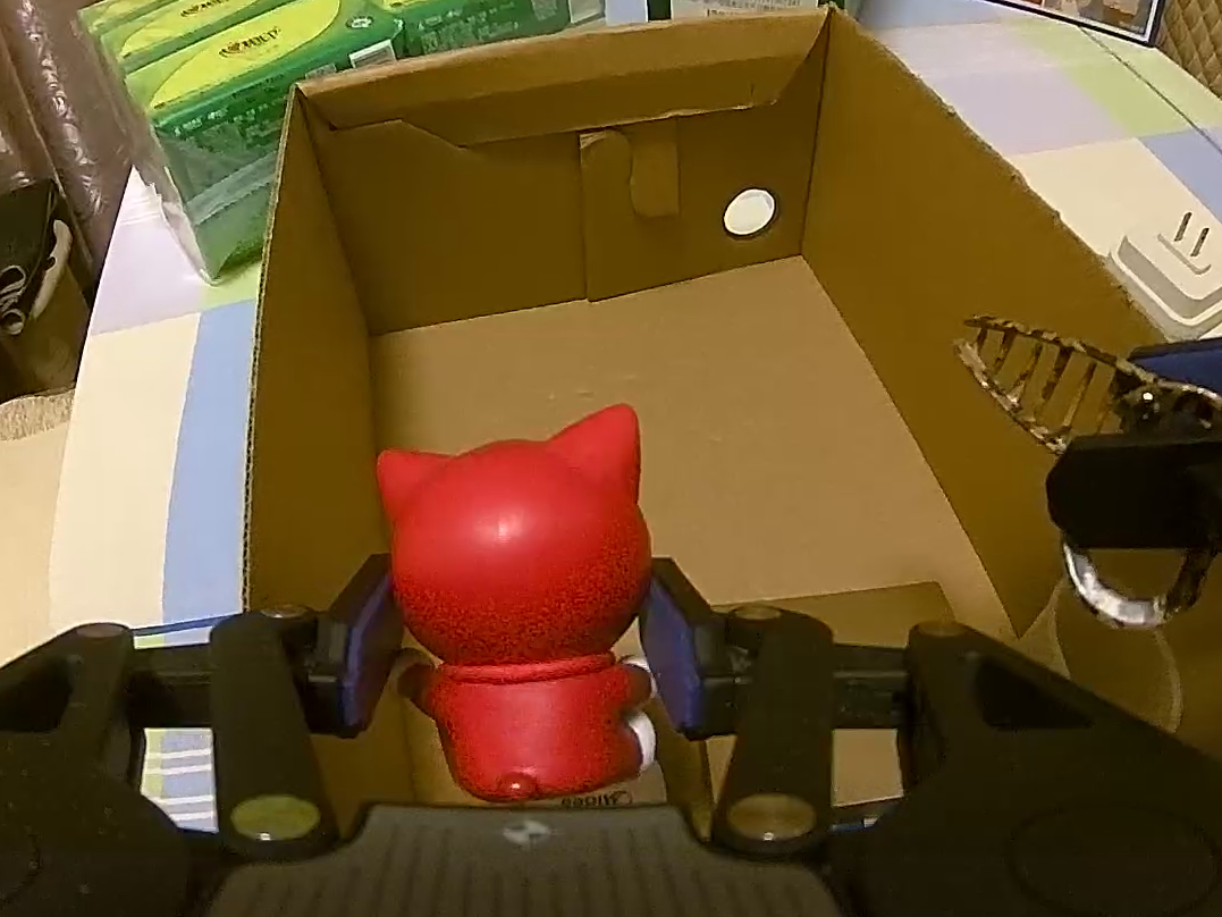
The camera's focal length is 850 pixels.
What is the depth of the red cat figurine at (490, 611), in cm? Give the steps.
Actual size ≈ 3.9 cm
Edge pixels: (405, 622), (643, 594)
Apparent size = √((643 − 405)² + (622 − 594)²) = 240 px
Depth = focal length × actual size / apparent size = 850 × 3.9 / 240 = 13.8 cm
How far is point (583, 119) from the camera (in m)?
0.310
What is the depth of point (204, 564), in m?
0.302
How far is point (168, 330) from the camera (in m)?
0.395
